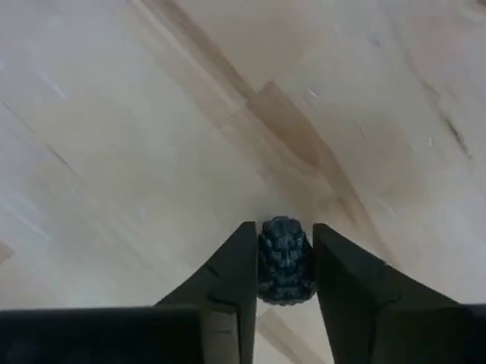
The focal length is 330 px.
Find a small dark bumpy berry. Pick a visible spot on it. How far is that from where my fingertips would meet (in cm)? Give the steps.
Where the fingertips would meet: pixel (291, 238), depth ≈ 10.9 cm
Small dark bumpy berry: pixel (286, 253), depth ≈ 10.0 cm
Ahead = object depth - fingertip depth = 10.0 - 10.9 = -0.9 cm
Right of the fingertips ≈ -0.2 cm
Down from the fingertips ≈ 0.3 cm
Distance = √(ahead² + right² + down²) = √((-0.9)² + (-0.2)² + 0.3²) = 1.0 cm
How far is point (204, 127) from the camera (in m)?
0.106
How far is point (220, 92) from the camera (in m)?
0.102
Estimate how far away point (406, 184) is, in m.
0.111
